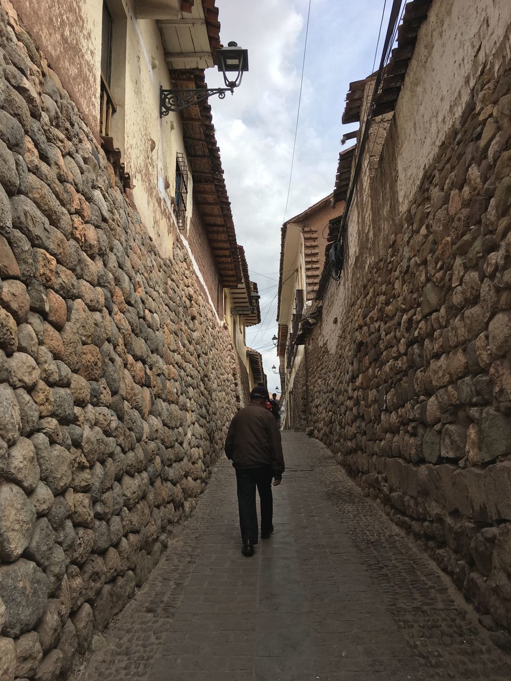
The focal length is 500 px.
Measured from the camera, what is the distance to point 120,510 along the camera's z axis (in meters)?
3.46

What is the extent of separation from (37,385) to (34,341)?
0.22 m

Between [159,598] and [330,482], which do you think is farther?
[330,482]

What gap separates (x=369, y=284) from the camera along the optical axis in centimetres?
645

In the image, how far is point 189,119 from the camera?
755 cm

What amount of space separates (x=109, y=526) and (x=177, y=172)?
601 centimetres

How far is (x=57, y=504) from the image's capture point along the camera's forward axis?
252cm

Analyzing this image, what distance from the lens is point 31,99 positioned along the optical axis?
272 centimetres

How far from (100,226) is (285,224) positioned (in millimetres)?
13616

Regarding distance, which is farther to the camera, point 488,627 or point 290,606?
point 290,606

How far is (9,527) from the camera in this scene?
2.04 meters

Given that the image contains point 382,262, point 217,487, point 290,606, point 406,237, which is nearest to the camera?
point 290,606

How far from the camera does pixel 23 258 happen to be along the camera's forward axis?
245cm

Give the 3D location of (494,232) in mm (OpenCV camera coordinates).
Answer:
(1377, -623, 2864)

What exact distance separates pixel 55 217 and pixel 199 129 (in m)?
5.56

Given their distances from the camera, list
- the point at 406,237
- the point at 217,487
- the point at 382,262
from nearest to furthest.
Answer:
1. the point at 406,237
2. the point at 382,262
3. the point at 217,487

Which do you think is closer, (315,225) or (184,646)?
(184,646)

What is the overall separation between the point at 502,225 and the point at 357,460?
4.58 metres

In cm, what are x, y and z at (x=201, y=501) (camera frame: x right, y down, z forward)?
(-68, 203, 623)

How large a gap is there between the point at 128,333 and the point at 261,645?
2480 mm

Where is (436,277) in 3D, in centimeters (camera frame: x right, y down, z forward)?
(138, -48, 379)

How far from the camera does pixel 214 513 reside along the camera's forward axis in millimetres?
5753

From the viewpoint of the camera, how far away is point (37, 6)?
9.89 feet
